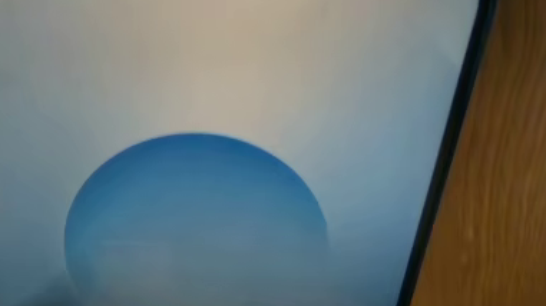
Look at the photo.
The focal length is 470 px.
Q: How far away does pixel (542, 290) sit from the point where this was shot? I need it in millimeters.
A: Looking through the camera, pixel (542, 290) is about 351 millimeters away.
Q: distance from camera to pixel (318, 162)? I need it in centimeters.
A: Pixel (318, 162) sits 7.0 centimeters from the camera.
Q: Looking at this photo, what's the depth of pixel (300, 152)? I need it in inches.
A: From the lens, pixel (300, 152) is about 2.7 inches away.
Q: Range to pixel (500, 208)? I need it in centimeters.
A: Along the camera's viewing axis, pixel (500, 208) is 26.7 centimeters out.
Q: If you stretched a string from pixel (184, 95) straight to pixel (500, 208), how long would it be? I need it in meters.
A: The distance separating pixel (184, 95) and pixel (500, 208) is roughly 0.245 meters.
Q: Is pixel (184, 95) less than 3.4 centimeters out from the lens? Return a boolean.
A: False
